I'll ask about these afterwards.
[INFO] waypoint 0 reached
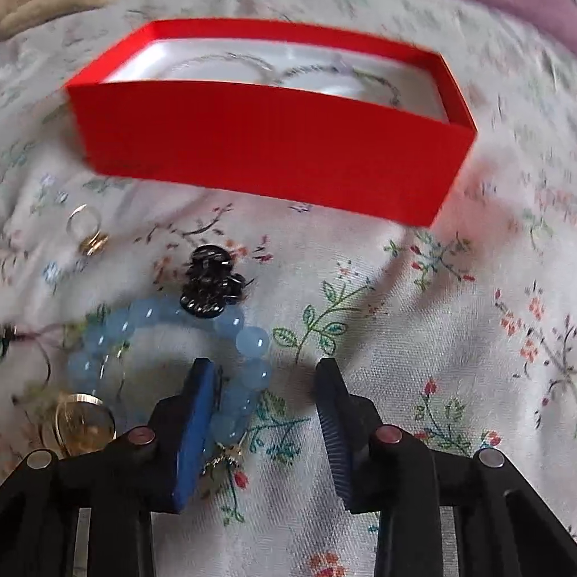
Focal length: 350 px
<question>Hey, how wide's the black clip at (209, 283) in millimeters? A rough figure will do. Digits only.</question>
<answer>23</answer>
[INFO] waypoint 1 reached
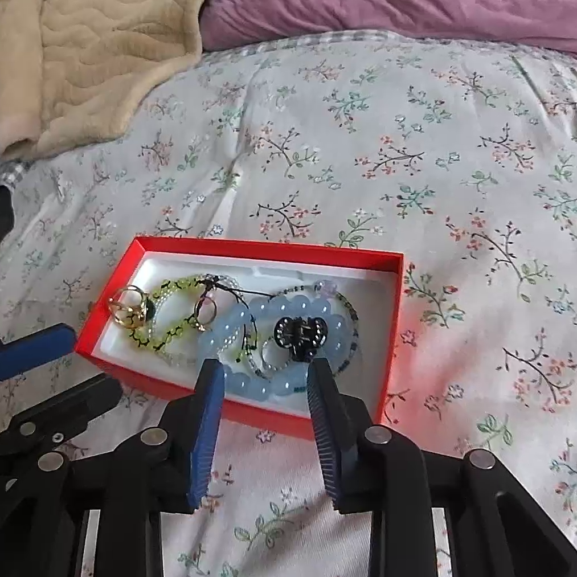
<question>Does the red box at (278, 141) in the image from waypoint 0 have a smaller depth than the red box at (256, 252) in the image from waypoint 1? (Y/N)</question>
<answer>Y</answer>
